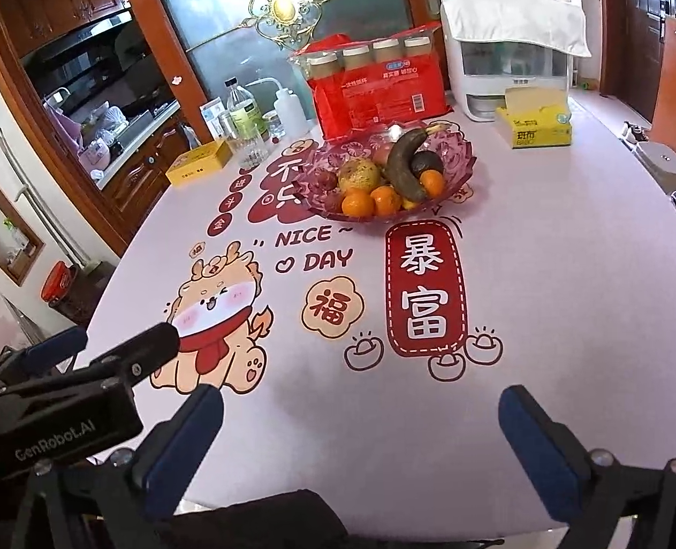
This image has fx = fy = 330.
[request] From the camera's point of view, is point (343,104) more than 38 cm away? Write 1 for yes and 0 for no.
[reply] 1
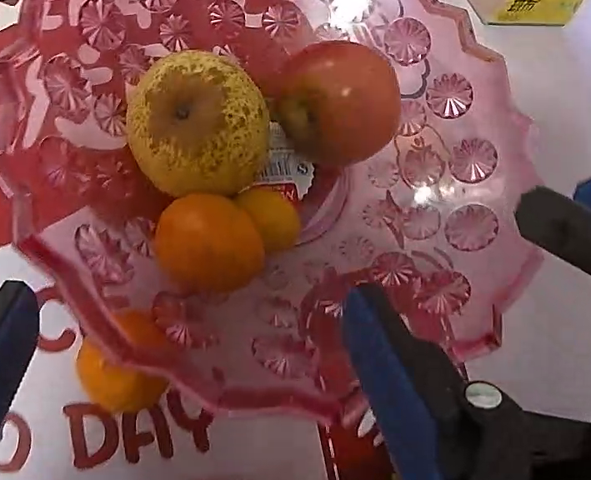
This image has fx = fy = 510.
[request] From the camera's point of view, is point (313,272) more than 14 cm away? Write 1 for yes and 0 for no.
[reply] 1
